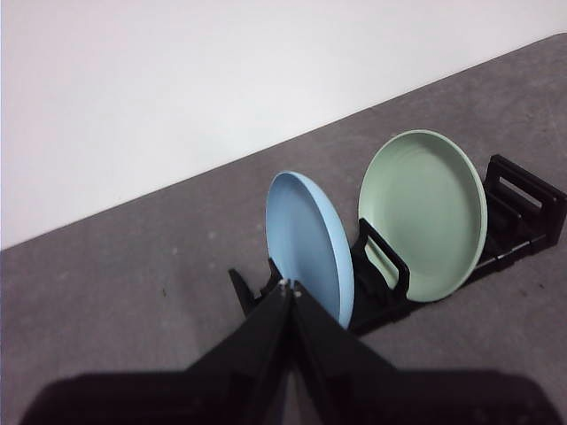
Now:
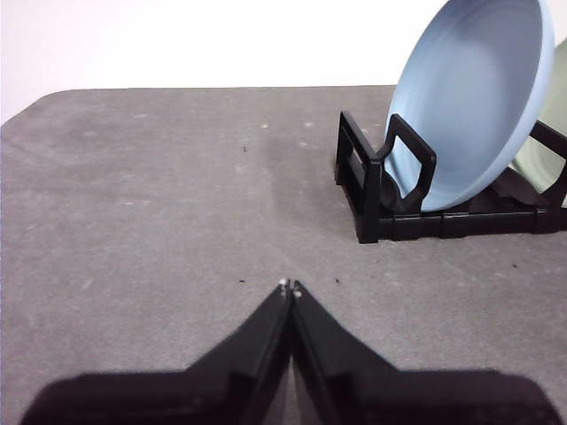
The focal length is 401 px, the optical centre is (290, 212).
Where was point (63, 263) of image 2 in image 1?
out of view
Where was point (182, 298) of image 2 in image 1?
out of view
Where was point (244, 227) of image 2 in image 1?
hidden
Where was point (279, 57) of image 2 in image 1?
[165, 159]
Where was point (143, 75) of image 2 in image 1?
[48, 219]
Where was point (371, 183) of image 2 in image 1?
hidden
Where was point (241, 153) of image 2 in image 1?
[162, 299]
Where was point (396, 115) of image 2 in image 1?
[269, 258]
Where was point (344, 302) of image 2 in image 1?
out of view
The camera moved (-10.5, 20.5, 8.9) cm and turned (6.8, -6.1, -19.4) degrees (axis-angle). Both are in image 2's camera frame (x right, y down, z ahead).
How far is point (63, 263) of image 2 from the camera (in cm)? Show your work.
Match in image 1: out of view, so can't triangulate
Depth by eye ≈ 31.5 cm
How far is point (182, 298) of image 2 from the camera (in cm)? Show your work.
Match in image 1: out of view, so can't triangulate
Depth by eye ≈ 28.6 cm
